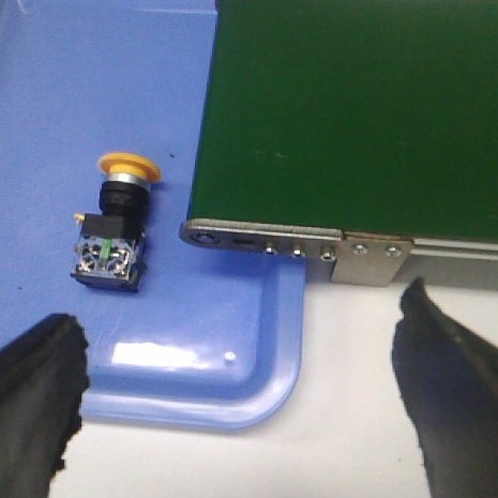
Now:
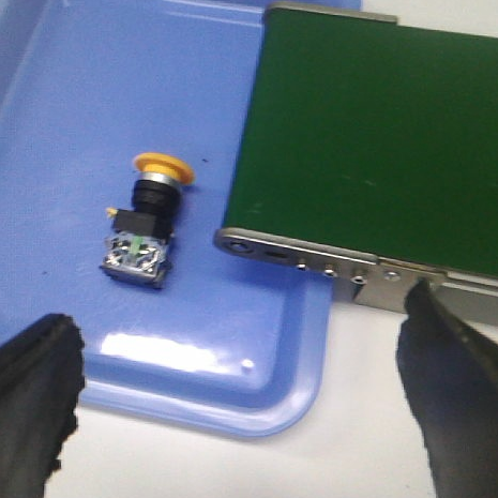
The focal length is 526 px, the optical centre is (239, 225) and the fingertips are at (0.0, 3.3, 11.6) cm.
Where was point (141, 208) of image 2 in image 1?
[108, 210]
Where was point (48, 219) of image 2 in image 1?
[20, 231]
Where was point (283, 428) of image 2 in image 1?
[266, 416]
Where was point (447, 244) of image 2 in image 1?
[411, 211]
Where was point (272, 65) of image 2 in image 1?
[226, 49]
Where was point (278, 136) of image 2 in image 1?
[237, 121]
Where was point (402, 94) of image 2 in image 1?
[359, 65]
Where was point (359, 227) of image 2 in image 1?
[322, 204]
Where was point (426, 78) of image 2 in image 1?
[383, 46]
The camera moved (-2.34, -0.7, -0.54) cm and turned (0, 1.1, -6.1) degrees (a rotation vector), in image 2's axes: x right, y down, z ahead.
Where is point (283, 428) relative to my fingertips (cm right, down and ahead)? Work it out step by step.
Match in image 1: (266, 416)
Lens distortion: small
Corrected for the turn = (266, 416) rotated by (0, -1.1, 6.1) degrees = (235, 417)
Parallax in x = 235 - 283 = -48 px
Pixels from centre = 235 - 239 = -4 px
Depth = (focal length · move right - pixels from centre · move ahead) / parallax = (526 · (-2.34) - (-4) · (-0.54)) / (-48) = (-1230.84 - 2.16) / (-48) = -1233 / (-48) = 25.7 cm
Right of the camera = (x - centre x) · depth / focal length = (283 - 239) · 25.7 / 526 = 2.1 cm
Down from the camera = (y - centre y) · depth / focal length = (428 - 225) · 25.7 / 526 = 9.9 cm
Offset = (right, down, depth) - fingertips = (2.1, 9.9, 25.7) - (0.0, 3.3, 11.6) = (2.1, 6.6, 14.1) cm
Between the fingers? no
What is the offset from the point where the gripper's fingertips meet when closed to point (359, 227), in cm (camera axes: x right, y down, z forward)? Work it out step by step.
Match in image 1: (322, 204)
Lens distortion: small
Corrected for the turn = (322, 204) rotated by (0, -1.1, 6.1) degrees = (313, 212)
Parallax in x = 313 - 359 = -46 px
Pixels from centre = 313 - 239 = 74 px
Depth = (focal length · move right - pixels from centre · move ahead) / parallax = (526 · (-2.34) - 74 · (-0.54)) / (-46) = (-1230.84 - (-39.96)) / (-46) = -1190.88 / (-46) = 25.9 cm
Right of the camera = (x - centre x) · depth / focal length = (359 - 239) · 25.9 / 526 = 5.9 cm
Down from the camera = (y - centre y) · depth / focal length = (227 - 225) · 25.9 / 526 = 0.1 cm
Offset = (right, down, depth) - fingertips = (5.9, 0.1, 25.9) - (0.0, 3.3, 11.6) = (5.9, -3.2, 14.3) cm
Between the fingers? no
